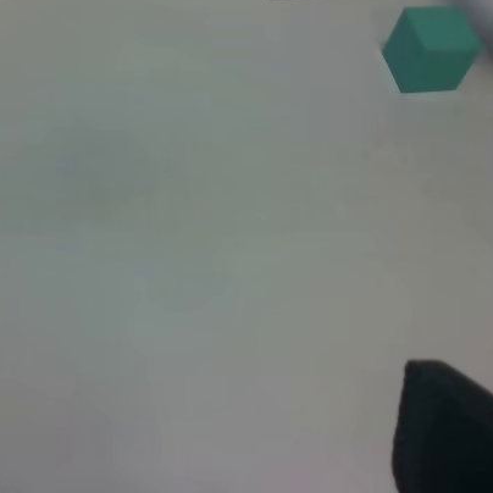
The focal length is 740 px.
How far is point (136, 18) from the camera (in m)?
0.51
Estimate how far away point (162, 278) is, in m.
0.39
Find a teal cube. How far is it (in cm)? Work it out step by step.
Location: (430, 49)
Edges: (382, 49), (480, 49)
Span in the image = 480 − 382 = 98 px
Actual span ≈ 6.3 cm
Distance from the camera = focal length × actual span ÷ span in the image = 740 × 6.3 ÷ 98 = 47.6 cm
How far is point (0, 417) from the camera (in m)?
0.34
